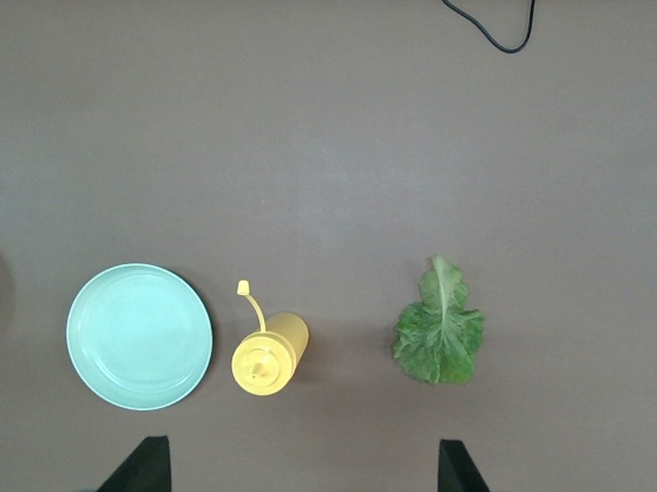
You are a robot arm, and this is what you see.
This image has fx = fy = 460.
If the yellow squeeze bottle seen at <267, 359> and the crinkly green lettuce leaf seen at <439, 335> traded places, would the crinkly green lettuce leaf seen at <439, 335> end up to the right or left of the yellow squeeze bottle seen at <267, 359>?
Left.
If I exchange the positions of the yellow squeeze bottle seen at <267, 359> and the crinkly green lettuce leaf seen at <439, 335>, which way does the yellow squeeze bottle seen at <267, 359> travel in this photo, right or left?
Right.
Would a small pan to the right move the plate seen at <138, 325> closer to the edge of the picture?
Yes.
